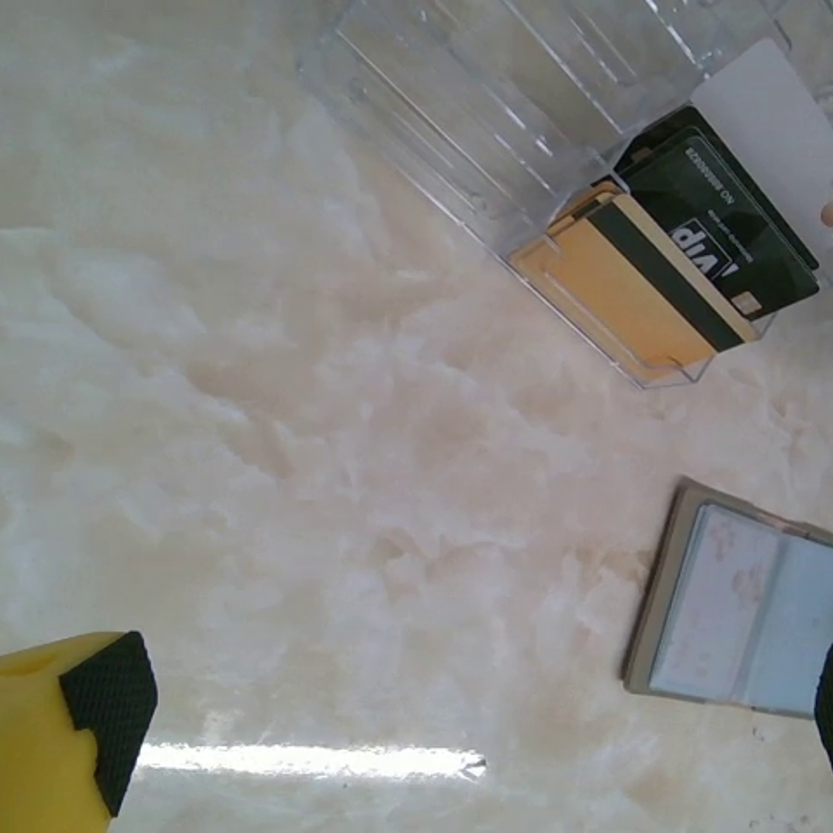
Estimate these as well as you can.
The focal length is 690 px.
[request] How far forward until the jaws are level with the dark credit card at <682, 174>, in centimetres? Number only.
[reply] 19
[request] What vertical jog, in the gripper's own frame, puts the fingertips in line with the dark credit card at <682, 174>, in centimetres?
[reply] 4 up
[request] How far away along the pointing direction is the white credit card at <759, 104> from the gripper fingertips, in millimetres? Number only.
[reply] 186
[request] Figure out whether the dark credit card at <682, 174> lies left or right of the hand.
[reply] right
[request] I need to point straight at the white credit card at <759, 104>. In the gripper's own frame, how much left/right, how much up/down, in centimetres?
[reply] 9 right and 7 up
